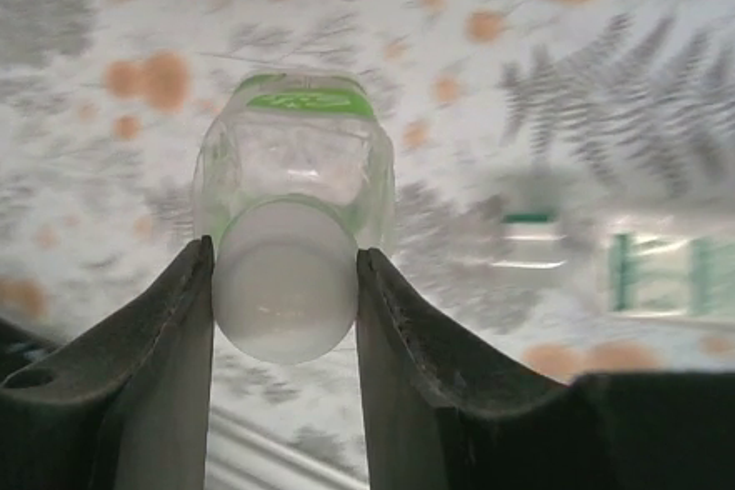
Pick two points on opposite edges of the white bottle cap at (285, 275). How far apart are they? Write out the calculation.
Actual size ≈ 3.7 cm
Edges: (285, 199), (285, 362)
Size in pixels = 362 − 199 = 163 px
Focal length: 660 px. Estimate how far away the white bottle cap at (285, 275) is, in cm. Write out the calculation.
Depth = focal length × actual size / size in pixels = 660 × 3.7 / 163 = 15.0 cm
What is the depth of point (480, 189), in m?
0.405
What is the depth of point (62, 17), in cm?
53.5
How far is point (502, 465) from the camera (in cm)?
5.1
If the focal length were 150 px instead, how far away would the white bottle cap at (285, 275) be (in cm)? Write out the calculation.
Depth = focal length × actual size / size in pixels = 150 × 3.7 / 163 = 3.4 cm
